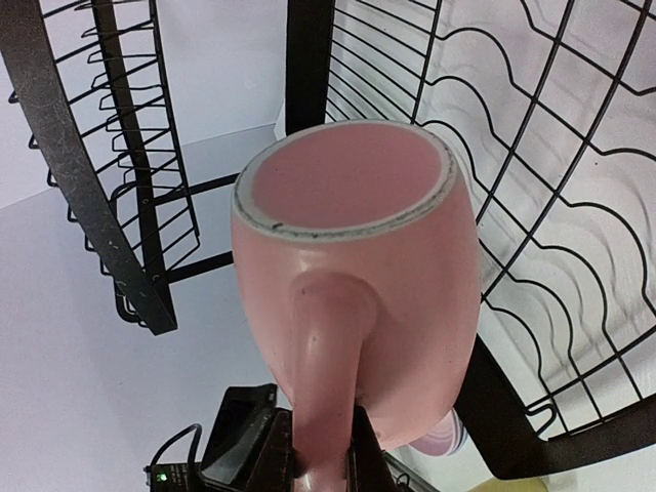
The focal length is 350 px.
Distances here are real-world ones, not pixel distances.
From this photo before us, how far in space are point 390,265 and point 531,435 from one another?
240 millimetres

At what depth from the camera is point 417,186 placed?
77 millimetres

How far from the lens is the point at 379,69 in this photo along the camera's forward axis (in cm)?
27.9

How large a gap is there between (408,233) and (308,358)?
32mm

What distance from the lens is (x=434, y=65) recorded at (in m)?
0.220

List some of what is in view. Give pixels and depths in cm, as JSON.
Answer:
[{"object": "dish rack", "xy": [308, 62], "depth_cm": 32.9}]

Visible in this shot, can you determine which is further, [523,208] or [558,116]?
[523,208]

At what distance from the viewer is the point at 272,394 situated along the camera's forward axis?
17.6 centimetres

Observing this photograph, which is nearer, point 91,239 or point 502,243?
point 91,239

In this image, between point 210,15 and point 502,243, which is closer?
point 502,243

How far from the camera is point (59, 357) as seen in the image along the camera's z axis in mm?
522

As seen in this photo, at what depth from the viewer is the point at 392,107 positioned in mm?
285

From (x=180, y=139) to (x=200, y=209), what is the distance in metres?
0.145

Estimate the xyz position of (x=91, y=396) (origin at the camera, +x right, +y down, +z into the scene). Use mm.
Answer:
(-433, 282, 528)

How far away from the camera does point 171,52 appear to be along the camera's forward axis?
0.388m

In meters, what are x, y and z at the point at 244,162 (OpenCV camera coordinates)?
(-0.155, -0.170, 0.688)

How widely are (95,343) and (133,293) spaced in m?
0.509

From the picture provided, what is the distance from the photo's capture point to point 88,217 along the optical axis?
0.131 meters
